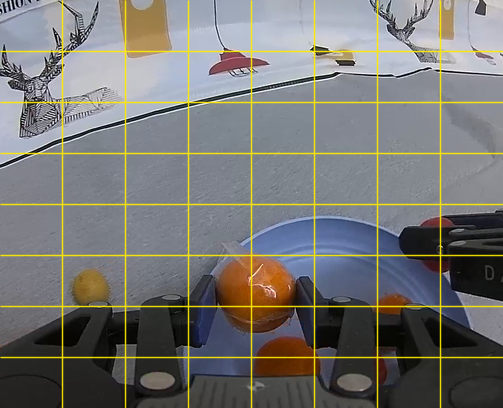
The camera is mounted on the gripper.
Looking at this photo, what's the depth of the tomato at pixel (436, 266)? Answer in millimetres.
163 millimetres.

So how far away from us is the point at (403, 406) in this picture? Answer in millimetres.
The camera is 50 millimetres from the point at (403, 406).

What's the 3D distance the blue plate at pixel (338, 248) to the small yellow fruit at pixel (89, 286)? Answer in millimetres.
Somewhere around 182 millimetres.

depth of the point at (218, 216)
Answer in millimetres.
The depth is 268 millimetres.

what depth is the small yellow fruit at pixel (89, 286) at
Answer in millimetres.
Its depth is about 202 millimetres.

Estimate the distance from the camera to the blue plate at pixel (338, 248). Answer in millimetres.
I'd say 245 millimetres.

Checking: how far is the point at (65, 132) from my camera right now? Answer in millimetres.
It's roughly 304 millimetres from the lens.

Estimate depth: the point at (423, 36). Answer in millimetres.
About 565 millimetres from the camera.

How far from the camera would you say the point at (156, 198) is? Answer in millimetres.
The depth is 272 millimetres.

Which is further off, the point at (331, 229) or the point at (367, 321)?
The point at (331, 229), it's more distant.

